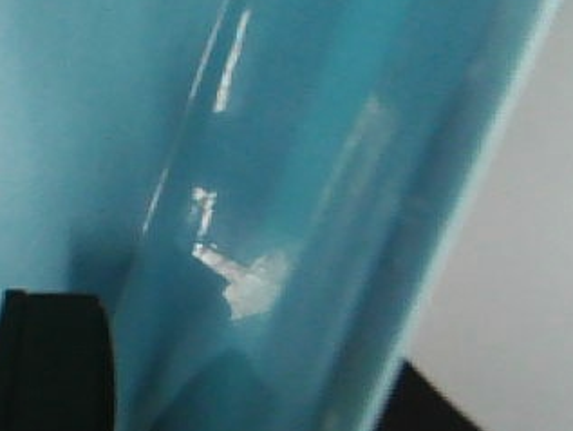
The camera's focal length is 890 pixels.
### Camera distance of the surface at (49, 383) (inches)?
3.5in

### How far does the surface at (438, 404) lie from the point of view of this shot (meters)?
0.086m

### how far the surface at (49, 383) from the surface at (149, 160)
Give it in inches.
2.2in

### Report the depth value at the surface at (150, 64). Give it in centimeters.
13.6cm

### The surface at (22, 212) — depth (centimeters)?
14.0cm

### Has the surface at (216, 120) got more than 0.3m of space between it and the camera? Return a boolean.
false

